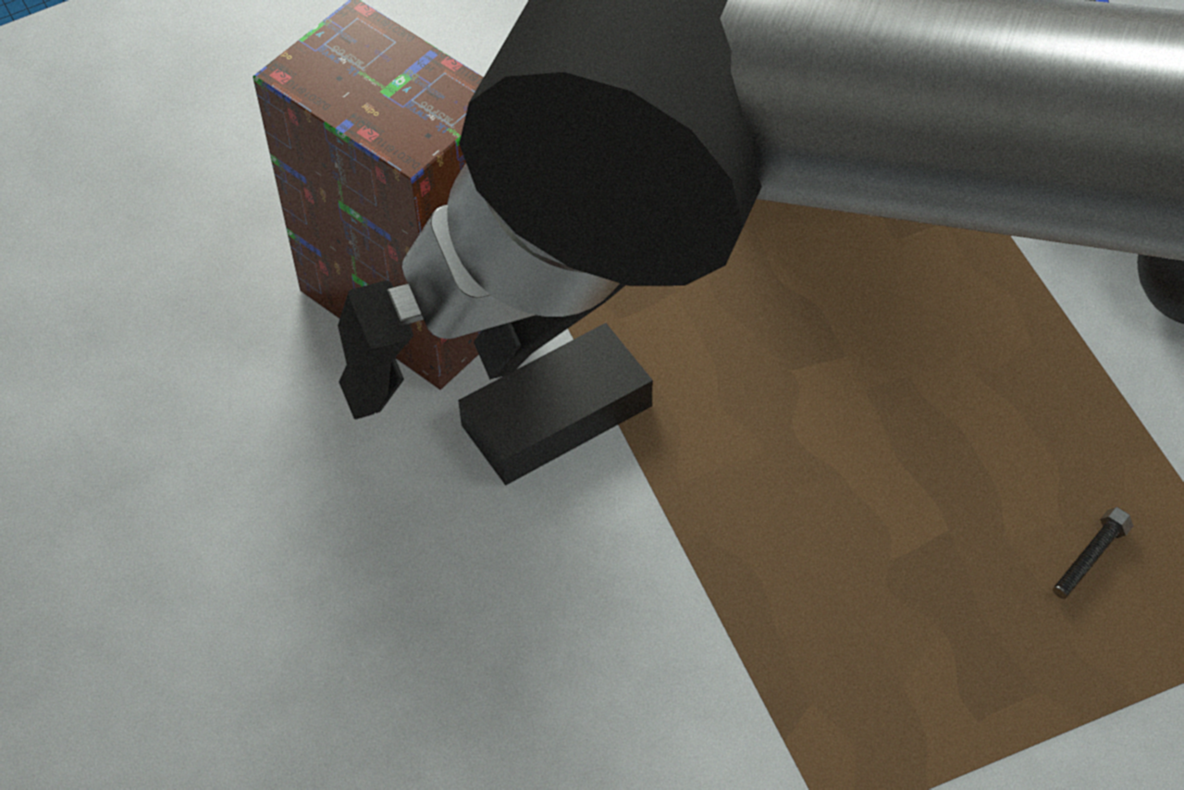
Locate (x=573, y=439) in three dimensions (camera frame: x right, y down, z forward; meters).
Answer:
(-0.009, 0.022, 1.008)

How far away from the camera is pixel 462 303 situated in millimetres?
714

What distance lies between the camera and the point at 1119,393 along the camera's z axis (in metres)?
1.03

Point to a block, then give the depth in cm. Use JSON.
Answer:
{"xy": [556, 403], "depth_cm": 100.3}

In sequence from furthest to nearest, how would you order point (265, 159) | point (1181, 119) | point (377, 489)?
1. point (265, 159)
2. point (377, 489)
3. point (1181, 119)

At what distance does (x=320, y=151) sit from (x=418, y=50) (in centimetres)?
6.5

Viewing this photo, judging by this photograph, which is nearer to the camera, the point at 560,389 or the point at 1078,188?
the point at 1078,188

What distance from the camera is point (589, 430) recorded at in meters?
1.01

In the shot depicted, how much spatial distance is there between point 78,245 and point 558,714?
379mm

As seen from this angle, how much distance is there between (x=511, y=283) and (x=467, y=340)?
1.102 ft

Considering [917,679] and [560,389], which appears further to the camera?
[560,389]

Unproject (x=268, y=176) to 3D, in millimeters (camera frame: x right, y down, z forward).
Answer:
(-176, -119, 1122)

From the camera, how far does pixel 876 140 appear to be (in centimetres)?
57.5

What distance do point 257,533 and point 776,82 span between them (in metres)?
0.49

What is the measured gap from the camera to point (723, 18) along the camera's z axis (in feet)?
1.94

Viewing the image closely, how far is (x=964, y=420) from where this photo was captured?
102.0 cm

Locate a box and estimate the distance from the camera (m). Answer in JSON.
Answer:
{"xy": [365, 159], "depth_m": 0.921}

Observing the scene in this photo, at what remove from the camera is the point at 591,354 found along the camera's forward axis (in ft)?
3.35

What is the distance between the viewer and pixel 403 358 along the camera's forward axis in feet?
3.41
